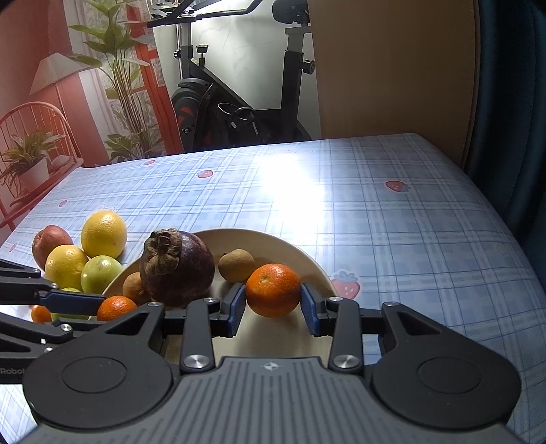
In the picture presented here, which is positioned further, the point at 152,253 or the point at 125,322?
the point at 152,253

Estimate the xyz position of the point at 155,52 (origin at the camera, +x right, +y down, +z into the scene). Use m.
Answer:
(-0.533, -0.807, 0.908)

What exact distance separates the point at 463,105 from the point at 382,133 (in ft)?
0.60

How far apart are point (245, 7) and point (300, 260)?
4.375ft

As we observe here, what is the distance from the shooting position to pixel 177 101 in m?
1.17

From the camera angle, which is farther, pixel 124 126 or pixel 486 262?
pixel 124 126

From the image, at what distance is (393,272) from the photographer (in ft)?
0.65

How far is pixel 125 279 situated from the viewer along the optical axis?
0.20 metres

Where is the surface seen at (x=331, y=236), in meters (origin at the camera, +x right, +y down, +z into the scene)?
(0.059, 0.011, 0.241)

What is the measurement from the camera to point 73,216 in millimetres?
367

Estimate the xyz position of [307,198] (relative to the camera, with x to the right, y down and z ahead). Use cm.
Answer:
(4.4, -3.1, 29.2)

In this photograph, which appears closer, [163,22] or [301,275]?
[301,275]

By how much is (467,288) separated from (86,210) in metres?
0.54

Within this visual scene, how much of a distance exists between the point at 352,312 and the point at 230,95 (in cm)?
111.9

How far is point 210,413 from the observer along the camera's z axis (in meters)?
0.04

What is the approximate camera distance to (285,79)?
0.83 metres

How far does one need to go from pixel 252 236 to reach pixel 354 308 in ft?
0.45

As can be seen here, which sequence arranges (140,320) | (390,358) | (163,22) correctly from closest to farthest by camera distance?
(390,358), (140,320), (163,22)

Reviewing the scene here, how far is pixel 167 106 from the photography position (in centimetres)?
108.4

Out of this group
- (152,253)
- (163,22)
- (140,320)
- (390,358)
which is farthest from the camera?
(163,22)

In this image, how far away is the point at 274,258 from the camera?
20.4cm

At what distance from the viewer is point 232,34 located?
109.0cm

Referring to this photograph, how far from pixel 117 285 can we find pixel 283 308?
0.16m
